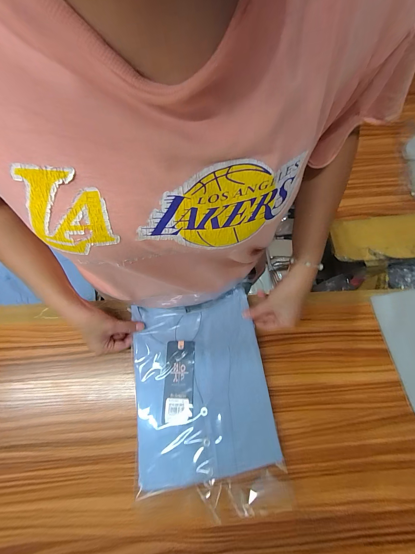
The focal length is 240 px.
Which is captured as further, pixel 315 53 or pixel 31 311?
pixel 31 311

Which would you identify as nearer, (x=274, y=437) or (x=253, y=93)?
(x=253, y=93)

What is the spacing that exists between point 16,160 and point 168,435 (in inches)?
14.40

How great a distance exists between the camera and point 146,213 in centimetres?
18.5

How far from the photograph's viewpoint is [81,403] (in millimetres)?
398

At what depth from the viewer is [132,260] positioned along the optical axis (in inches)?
8.91

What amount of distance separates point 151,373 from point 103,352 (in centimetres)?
8.2

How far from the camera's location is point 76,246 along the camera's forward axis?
0.651 feet

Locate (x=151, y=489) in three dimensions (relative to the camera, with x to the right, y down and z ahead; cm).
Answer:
(-7.8, 29.6, 34.0)

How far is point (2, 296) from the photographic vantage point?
2.855ft

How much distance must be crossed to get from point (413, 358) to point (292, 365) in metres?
0.226

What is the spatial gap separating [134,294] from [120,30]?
279 millimetres

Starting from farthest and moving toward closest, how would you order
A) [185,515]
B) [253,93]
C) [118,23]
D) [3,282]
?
[3,282] > [185,515] > [253,93] > [118,23]

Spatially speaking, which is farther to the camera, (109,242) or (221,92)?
(109,242)

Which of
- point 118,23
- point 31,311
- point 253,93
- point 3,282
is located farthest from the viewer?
point 3,282

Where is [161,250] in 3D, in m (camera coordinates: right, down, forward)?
(-0.042, -0.024, 0.219)

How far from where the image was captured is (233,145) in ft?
0.516

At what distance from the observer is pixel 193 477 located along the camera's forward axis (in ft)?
1.114

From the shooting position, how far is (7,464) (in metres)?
0.370

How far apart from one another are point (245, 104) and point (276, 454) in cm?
43.0

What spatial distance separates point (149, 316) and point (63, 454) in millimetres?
241

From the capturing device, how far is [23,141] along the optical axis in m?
0.150

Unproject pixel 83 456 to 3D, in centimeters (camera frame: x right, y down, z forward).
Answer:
(-18.8, 27.3, 37.1)
